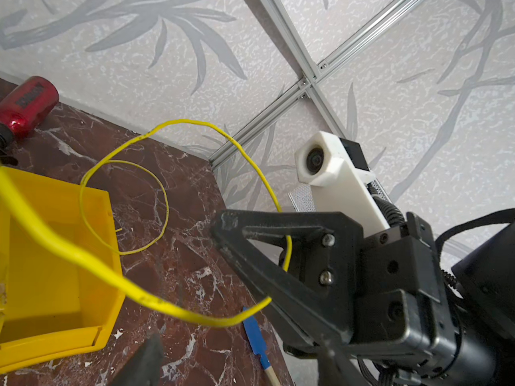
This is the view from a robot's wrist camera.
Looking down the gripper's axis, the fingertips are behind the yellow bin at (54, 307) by 177 millimetres.
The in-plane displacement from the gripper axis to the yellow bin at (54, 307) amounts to 219 millimetres to the left and 165 millimetres down.
